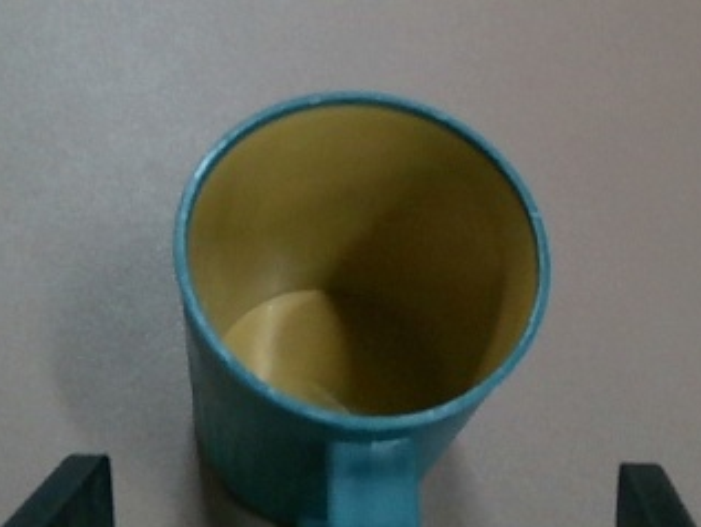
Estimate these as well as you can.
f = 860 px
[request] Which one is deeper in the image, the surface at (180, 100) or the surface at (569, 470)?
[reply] surface at (180, 100)
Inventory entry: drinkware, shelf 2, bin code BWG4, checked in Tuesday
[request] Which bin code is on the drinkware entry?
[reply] BWG4
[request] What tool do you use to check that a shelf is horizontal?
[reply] A spirit level
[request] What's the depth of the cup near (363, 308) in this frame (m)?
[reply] 0.283
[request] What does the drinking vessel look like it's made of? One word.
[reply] Ceramic
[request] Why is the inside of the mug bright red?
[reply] It isn't red; the inside is a yellowish-brown colour.
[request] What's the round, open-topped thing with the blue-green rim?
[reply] A mug with a handle
